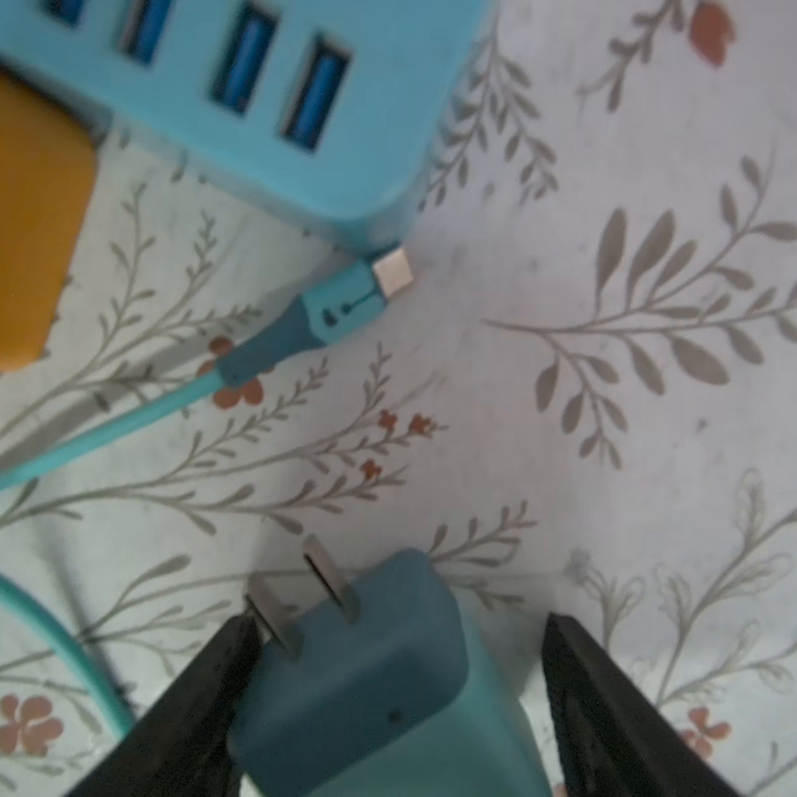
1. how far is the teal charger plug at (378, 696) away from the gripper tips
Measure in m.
around 0.025 m
